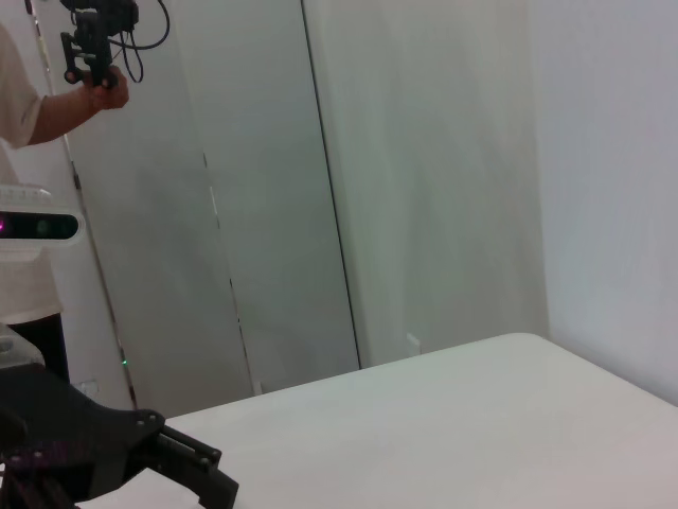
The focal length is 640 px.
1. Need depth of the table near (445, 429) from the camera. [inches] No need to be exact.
24 inches
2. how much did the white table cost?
i can't tell what the table cost from a photo.
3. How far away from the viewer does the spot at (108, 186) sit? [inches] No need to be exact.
77 inches
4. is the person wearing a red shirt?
no, it's a light-coloured one.
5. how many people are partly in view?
there's one person partly in view.
